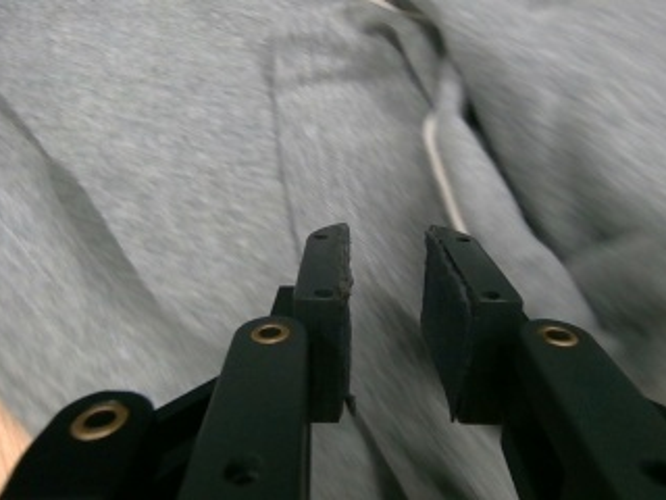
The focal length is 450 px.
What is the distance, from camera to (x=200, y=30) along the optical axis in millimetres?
173

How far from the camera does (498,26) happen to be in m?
0.12

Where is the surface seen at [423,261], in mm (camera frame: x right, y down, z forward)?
(25, 3, 125)

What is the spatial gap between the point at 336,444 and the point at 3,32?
19.7 cm

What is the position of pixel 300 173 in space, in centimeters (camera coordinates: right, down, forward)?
(-1.0, -2.4, 14.2)

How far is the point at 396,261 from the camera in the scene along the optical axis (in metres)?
0.12

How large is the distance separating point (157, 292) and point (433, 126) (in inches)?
3.59

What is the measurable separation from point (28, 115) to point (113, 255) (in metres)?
0.07

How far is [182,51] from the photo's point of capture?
0.17 meters

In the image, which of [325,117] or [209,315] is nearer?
[209,315]

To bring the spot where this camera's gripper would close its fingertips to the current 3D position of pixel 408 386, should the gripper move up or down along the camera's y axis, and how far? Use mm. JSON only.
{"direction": "down", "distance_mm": 25}

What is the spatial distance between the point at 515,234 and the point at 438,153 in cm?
3.3

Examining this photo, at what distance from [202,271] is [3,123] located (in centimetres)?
9.5

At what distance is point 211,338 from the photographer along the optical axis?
120mm

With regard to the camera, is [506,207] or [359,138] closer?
[506,207]

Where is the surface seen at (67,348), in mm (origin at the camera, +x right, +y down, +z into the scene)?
(-70, 26, 121)

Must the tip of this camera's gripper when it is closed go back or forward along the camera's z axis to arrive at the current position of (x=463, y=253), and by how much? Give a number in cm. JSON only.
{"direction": "back", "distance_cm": 2.5}

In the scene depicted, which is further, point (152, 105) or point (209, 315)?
point (152, 105)

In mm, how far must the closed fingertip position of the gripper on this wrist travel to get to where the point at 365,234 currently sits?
23

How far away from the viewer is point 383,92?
0.15 metres

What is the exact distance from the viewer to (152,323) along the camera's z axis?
4.85 inches

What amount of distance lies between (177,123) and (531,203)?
114mm

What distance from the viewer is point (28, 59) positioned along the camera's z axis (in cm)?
17.1

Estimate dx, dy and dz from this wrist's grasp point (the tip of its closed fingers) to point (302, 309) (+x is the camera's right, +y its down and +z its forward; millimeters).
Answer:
(-18, 3, -36)

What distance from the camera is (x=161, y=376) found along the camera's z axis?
0.12m
